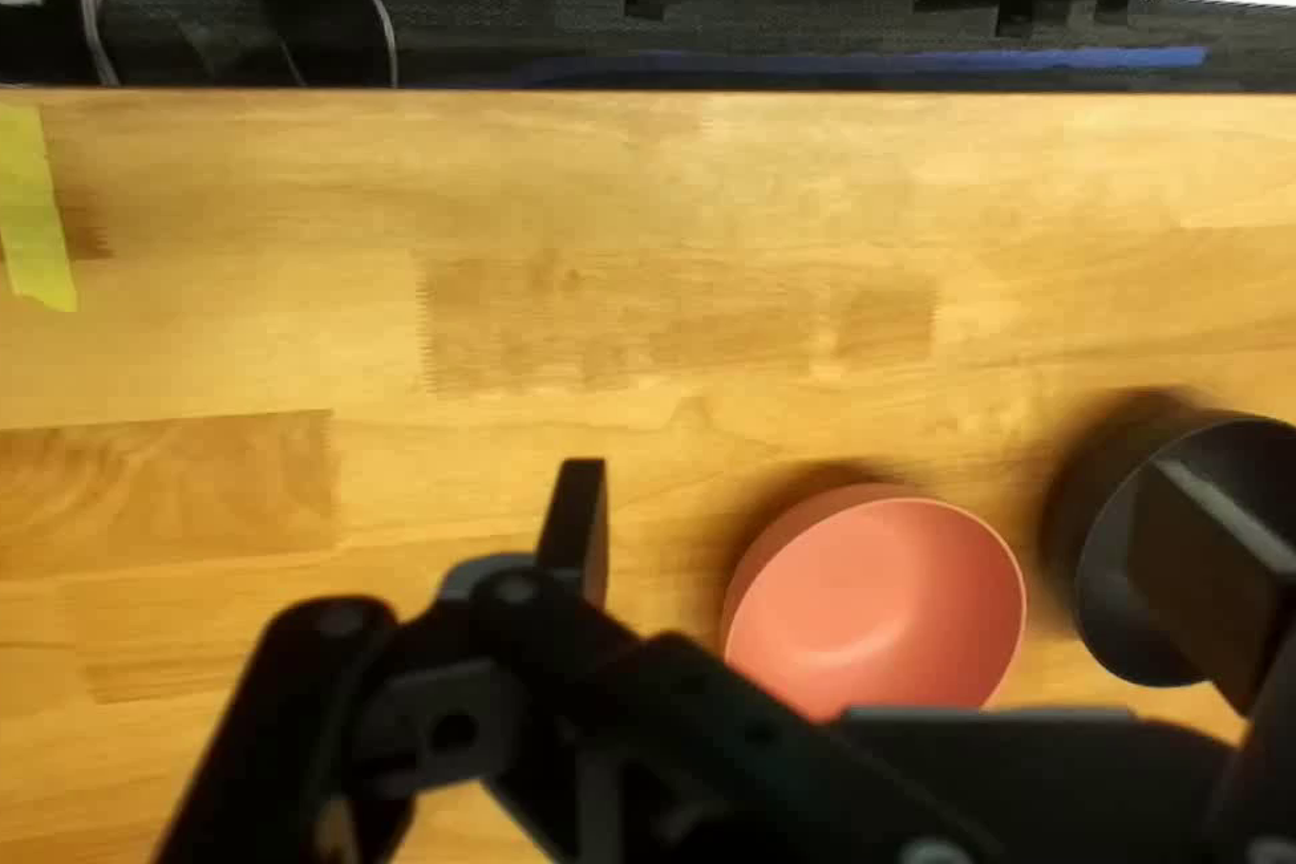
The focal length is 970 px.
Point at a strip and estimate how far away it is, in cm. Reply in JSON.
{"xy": [28, 207], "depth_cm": 42.1}
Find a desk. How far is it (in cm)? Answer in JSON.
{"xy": [681, 189], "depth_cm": 48.0}
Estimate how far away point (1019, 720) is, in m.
0.096
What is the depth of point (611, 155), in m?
0.468
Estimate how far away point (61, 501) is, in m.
0.461
